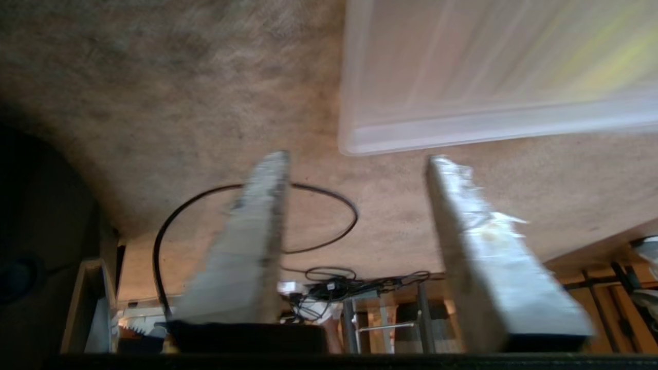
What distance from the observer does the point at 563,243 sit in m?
0.994

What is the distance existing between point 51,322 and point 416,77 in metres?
0.376

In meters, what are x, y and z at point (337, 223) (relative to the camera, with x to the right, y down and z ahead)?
(0.010, 0.068, 0.618)

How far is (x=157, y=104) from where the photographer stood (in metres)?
0.289

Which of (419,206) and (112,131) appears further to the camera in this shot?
(419,206)

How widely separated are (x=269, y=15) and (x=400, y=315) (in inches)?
89.96

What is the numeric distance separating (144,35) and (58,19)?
0.049 meters

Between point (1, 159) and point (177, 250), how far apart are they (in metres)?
0.464

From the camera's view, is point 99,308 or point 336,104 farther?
point 99,308

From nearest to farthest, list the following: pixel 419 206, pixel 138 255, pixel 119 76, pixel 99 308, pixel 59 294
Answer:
pixel 119 76 → pixel 59 294 → pixel 99 308 → pixel 419 206 → pixel 138 255

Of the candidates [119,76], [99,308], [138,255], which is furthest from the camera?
[138,255]

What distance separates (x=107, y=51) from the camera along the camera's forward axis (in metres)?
0.234

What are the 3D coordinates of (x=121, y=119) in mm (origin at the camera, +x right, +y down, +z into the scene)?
(-193, -62, 301)

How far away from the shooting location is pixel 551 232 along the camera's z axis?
0.850 metres

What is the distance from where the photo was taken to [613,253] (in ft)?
4.064

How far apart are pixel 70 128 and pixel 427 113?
0.346 m

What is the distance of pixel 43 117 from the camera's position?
0.950 feet

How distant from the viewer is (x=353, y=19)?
23.0 cm

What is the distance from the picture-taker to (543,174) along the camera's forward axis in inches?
19.88

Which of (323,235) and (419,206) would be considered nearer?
(419,206)

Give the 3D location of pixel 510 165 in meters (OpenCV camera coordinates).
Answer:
(0.250, -0.031, 0.466)

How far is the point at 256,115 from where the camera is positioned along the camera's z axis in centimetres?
31.5

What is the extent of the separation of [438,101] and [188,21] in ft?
0.755
